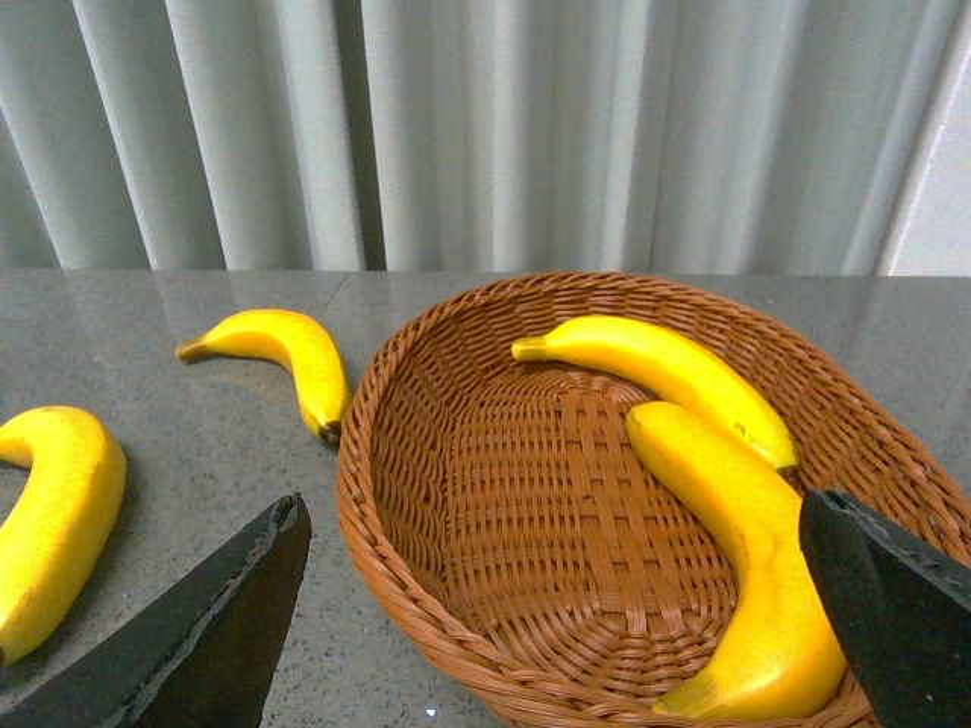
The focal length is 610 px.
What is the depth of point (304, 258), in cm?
68.2
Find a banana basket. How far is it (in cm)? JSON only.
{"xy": [410, 499], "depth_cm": 29.3}
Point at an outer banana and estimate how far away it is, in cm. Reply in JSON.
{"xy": [742, 561], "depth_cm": 24.5}
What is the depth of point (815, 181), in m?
0.612
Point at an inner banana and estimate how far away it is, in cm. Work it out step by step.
Pixel: (668, 373)
Edge pixels: (556, 328), (786, 426)
Size in pixels = √((786 - 556)² + (426 - 328)²) = 250 px
True size ≈ 15.8 cm
Depth = focal length × true size / size in pixels = 610 × 15.8 / 250 = 38.6 cm
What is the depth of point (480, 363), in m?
0.411
